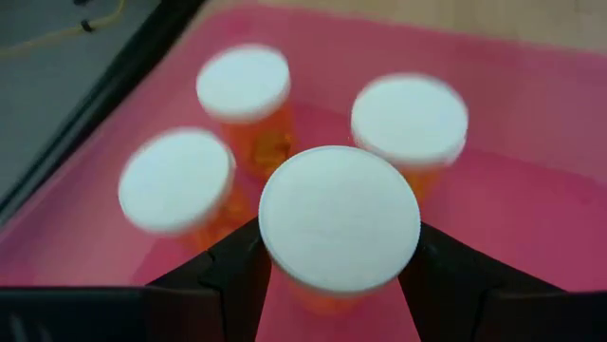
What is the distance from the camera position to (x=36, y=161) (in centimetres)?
19.1

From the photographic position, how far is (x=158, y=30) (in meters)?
0.262

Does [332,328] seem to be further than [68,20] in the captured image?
No

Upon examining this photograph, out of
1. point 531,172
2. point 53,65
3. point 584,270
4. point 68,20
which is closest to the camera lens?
point 584,270

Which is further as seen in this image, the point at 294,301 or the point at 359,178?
the point at 294,301

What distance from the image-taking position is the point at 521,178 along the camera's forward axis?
0.576 ft

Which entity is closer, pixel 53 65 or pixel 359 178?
pixel 359 178

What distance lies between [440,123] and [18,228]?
23.8 cm

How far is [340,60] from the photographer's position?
185mm

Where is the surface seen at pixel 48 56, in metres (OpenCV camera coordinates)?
(-1.458, -0.662, 1.719)

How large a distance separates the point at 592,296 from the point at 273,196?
2.81 inches

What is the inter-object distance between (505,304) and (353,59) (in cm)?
15.8

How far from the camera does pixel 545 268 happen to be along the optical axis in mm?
150

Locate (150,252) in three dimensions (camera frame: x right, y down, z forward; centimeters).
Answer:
(-9.0, 4.5, 17.7)

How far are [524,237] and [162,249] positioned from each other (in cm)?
19.9

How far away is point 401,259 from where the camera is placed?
0.280 feet

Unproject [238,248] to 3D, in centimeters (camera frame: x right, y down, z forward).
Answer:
(-1.7, 1.8, 7.6)

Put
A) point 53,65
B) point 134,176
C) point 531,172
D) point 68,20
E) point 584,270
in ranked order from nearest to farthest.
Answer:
point 134,176, point 584,270, point 531,172, point 53,65, point 68,20

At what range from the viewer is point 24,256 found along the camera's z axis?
0.179m

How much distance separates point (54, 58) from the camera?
1.700 meters

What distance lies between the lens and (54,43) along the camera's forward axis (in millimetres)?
1783

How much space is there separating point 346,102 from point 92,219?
7.04 inches

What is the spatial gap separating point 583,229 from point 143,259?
0.238 metres
